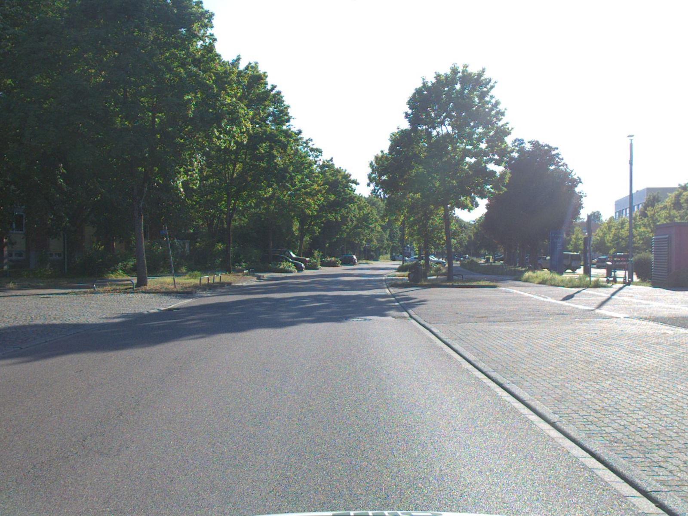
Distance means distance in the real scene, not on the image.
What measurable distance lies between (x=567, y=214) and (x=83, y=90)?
142ft

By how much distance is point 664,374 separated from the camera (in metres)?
8.89

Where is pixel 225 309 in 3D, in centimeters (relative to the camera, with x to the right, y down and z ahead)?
(-351, 145, 2059)

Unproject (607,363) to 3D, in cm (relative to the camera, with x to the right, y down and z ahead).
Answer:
(374, 144, 985)

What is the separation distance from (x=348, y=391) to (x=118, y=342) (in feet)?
20.7

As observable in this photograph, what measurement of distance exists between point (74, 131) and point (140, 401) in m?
20.7

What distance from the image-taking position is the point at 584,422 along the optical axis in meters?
6.56

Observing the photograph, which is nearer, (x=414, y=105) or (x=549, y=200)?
(x=414, y=105)

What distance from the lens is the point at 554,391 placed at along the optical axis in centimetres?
805

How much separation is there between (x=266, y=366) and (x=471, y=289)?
2117cm

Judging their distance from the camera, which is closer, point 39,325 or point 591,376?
point 591,376

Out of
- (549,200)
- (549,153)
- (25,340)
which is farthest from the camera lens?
(549,153)

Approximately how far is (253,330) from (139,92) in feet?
45.3

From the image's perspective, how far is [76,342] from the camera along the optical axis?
12767mm

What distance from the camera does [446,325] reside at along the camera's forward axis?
15.9 meters

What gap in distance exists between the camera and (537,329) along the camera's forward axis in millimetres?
14618

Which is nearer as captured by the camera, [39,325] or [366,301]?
[39,325]

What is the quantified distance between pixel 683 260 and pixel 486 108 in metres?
11.9

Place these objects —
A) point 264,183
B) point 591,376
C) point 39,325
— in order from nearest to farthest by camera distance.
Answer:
point 591,376 < point 39,325 < point 264,183

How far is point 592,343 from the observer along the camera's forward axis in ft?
40.0

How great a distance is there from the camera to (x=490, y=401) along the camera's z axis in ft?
24.8

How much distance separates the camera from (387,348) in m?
11.9

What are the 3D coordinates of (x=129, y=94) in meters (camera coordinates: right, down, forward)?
(-8.94, -6.49, 28.98)
